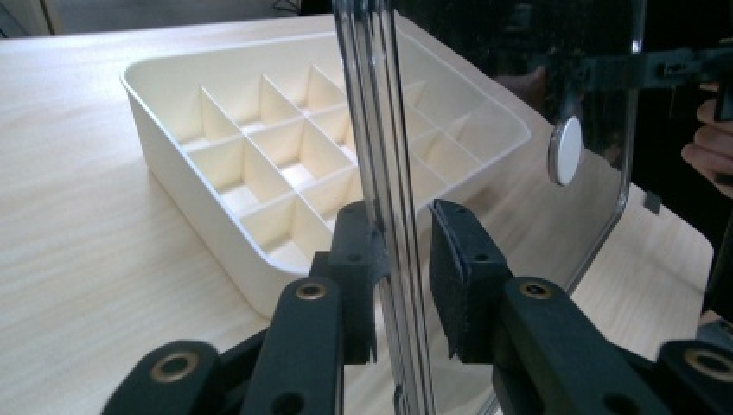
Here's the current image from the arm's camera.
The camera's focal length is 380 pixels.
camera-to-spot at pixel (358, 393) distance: 0.232m
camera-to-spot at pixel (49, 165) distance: 0.266m
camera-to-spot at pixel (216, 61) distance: 0.292m
